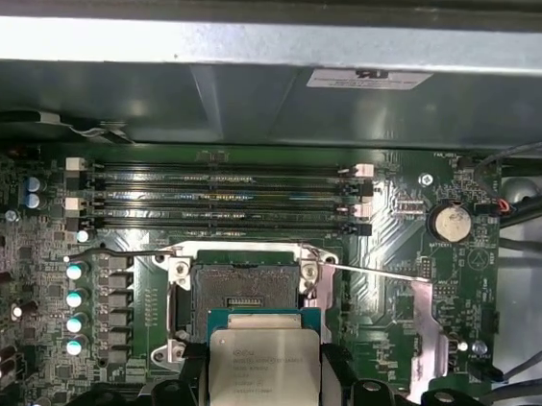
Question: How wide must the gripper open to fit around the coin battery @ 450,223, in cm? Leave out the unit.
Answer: 2.4

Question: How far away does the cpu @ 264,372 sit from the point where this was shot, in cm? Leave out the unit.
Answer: 14.3

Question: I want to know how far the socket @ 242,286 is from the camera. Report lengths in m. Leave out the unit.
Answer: 0.211

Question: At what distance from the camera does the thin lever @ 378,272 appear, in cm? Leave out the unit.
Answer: 21.3

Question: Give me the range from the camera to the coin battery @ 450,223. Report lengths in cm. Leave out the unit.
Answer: 20.9

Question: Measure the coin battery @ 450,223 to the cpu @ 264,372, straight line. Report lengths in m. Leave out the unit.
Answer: 0.137

